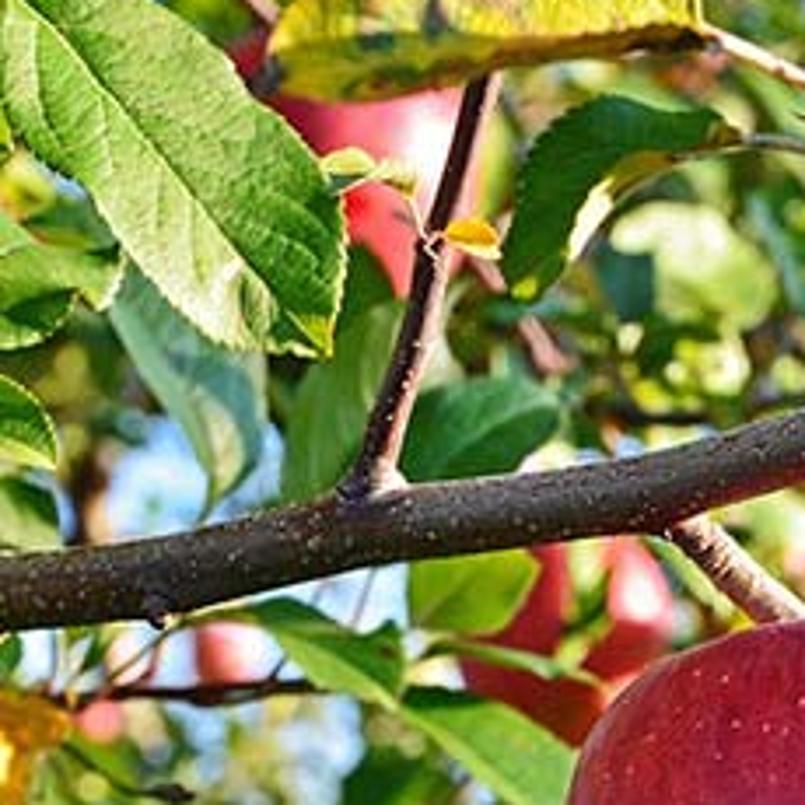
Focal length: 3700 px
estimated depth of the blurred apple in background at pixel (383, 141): 32 inches.
